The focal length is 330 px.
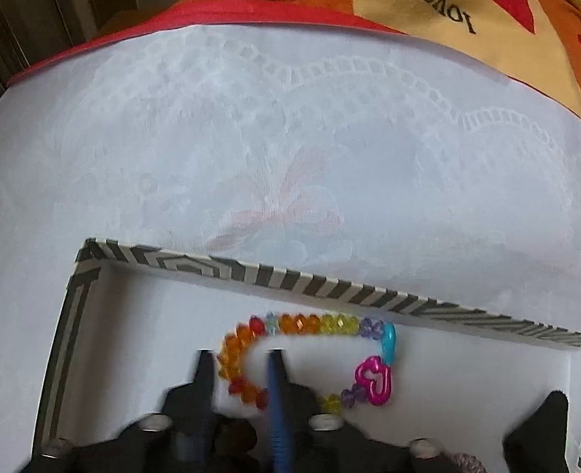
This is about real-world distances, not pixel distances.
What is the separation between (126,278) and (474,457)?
0.211m

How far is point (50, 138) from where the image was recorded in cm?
14.8

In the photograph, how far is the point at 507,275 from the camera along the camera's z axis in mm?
168

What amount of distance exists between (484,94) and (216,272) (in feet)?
0.662

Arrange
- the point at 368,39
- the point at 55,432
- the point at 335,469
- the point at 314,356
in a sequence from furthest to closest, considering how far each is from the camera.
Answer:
the point at 368,39, the point at 314,356, the point at 55,432, the point at 335,469

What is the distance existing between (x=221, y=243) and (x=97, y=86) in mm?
121

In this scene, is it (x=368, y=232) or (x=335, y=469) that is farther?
(x=368, y=232)

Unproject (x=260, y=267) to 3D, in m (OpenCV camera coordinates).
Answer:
(-0.011, 0.011, 0.120)

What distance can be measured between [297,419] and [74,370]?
95 millimetres

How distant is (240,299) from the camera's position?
0.146m

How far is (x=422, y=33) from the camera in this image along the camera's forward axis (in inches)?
6.96

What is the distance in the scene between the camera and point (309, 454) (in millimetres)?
71

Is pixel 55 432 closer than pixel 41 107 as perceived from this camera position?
Yes

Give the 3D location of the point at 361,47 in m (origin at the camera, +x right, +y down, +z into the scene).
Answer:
(0.045, -0.110, 0.165)

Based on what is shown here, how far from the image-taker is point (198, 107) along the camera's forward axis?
153mm

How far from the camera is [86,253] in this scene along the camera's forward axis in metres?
0.113

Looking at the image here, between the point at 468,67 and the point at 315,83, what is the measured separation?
0.114 metres

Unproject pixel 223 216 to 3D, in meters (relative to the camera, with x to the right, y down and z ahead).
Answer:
(-0.031, -0.009, 0.152)

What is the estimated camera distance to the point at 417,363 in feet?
0.494

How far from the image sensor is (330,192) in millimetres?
159

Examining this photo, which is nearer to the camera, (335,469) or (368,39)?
(335,469)

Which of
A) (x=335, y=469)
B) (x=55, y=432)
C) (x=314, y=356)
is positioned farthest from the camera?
(x=314, y=356)
